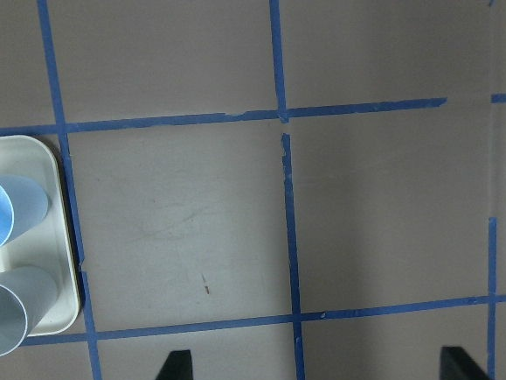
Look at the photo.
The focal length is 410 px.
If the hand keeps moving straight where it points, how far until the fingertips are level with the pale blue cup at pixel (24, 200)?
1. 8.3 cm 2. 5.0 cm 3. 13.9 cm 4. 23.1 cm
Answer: 4.
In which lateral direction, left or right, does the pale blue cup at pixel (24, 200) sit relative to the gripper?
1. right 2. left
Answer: 2.
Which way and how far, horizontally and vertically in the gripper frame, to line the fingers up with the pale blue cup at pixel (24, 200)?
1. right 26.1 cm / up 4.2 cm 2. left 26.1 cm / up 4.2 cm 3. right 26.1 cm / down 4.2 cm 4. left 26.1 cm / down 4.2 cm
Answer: 2.
